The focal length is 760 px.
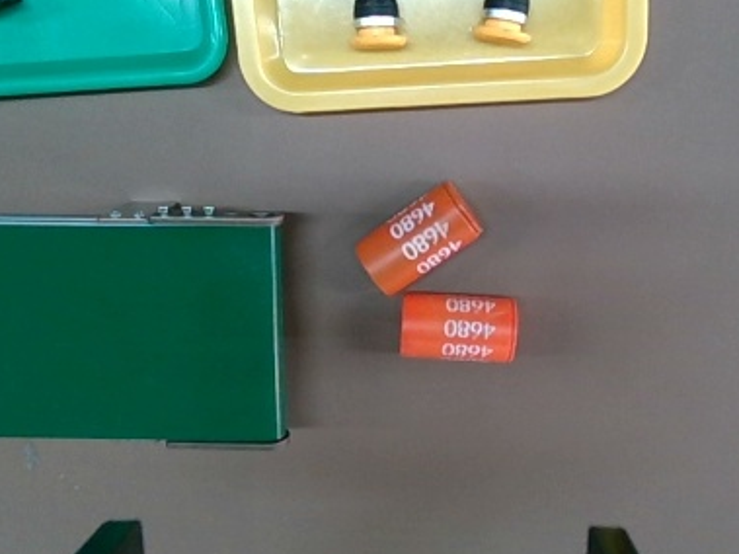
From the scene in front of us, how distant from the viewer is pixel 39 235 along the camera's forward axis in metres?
0.49

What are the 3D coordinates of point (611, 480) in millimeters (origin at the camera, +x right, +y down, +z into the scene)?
(193, 162, 589)

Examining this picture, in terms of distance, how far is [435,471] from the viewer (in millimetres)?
597

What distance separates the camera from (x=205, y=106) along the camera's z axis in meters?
0.53

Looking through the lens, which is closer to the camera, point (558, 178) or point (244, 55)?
point (244, 55)

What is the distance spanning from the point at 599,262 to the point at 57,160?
1.300 ft

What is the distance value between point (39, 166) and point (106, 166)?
4.7 centimetres

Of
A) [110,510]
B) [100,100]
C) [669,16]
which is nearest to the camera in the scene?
[669,16]

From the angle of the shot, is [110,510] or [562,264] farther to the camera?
[110,510]

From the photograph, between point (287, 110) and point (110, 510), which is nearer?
point (287, 110)

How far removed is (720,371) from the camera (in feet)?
1.83

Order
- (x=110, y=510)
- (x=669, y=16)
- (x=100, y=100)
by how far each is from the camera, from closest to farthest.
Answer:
(x=669, y=16) → (x=100, y=100) → (x=110, y=510)

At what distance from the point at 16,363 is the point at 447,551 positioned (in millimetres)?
355

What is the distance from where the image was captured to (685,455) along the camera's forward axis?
1.900ft

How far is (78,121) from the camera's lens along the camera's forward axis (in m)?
0.54

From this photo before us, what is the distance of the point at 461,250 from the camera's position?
0.55 m

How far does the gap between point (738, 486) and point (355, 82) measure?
1.419ft

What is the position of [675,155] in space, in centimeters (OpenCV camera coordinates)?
(21.6, -8.6, 51.8)

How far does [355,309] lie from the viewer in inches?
22.31

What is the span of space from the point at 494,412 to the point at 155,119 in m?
0.33

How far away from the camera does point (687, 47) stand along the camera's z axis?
1.633 ft

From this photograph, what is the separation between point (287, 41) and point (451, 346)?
0.778ft

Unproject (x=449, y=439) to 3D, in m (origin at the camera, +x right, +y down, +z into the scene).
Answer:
(0.063, 0.127, 0.589)
